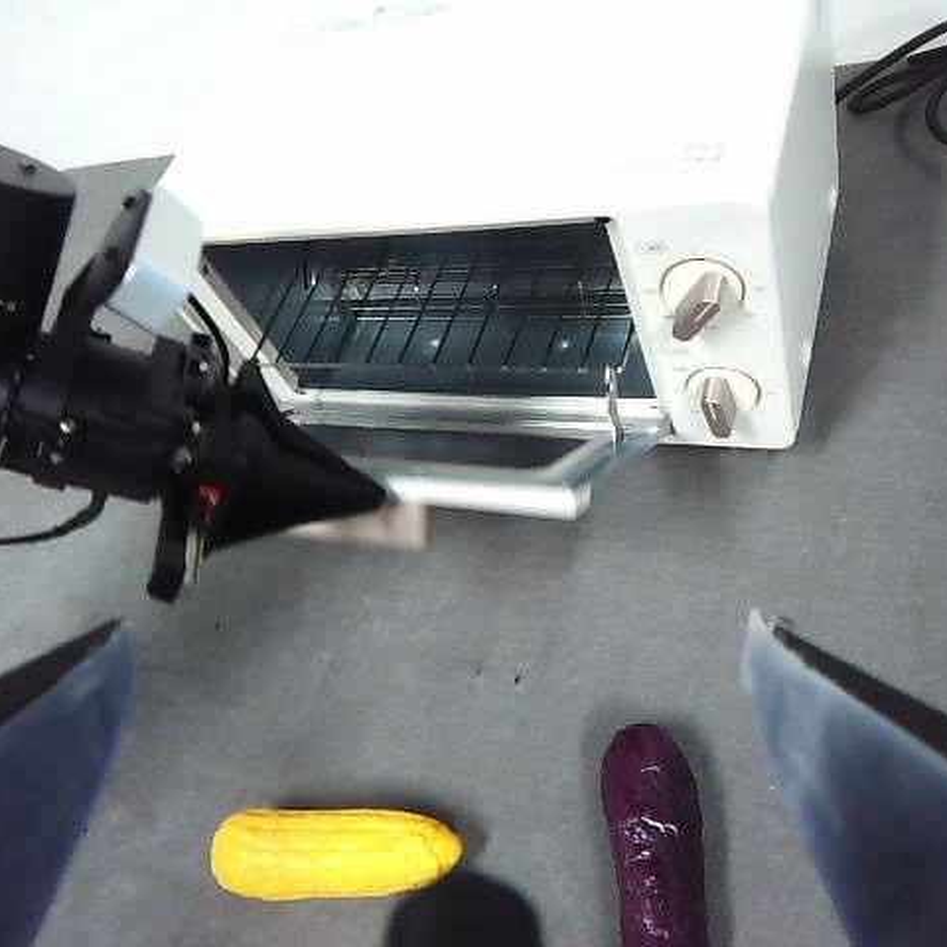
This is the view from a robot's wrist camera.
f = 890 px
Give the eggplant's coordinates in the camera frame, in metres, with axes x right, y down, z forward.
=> (0.089, 0.152, 0.394)
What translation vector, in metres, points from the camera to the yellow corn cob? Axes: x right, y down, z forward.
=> (-0.090, 0.190, 0.444)
